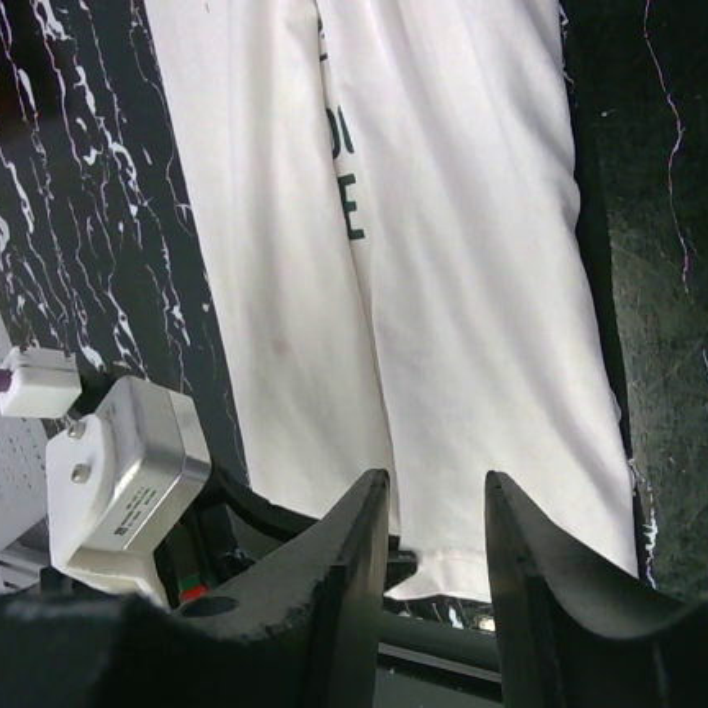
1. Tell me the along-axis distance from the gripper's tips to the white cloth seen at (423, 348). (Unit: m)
0.132
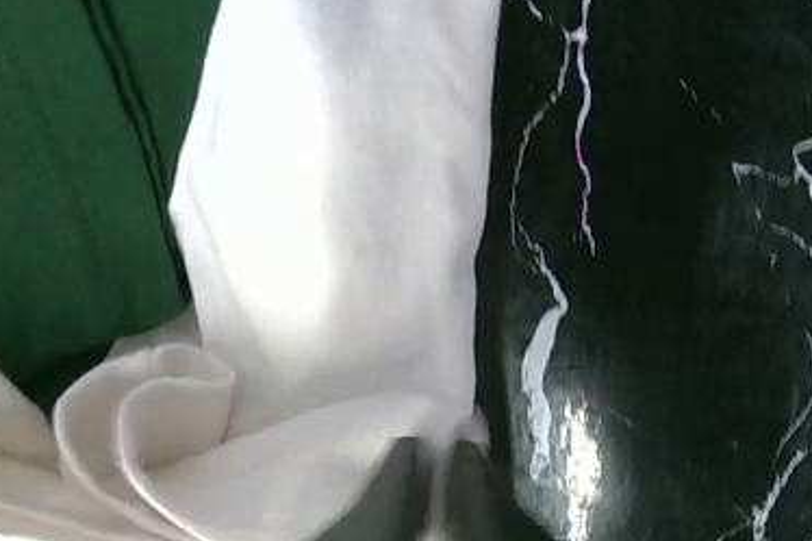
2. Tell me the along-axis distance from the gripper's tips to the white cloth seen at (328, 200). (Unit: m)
0.052
